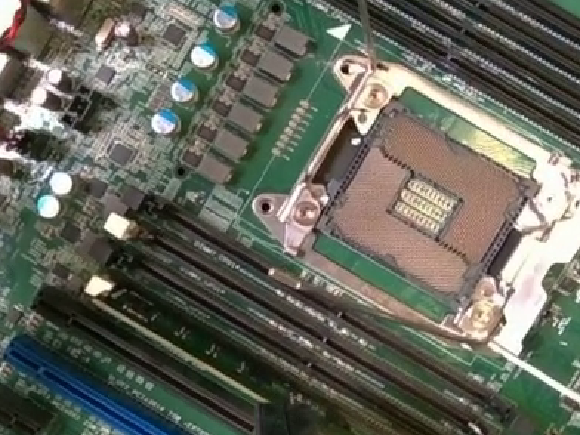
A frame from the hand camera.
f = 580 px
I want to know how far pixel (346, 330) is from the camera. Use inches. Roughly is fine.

Approximately 8 in.

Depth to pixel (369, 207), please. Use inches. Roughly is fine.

Approximately 8 in.

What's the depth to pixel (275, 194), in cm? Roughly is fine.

Approximately 21 cm.

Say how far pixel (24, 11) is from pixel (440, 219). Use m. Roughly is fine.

Approximately 0.15 m.

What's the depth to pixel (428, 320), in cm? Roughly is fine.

Approximately 21 cm.

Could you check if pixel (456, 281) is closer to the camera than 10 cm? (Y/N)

N.

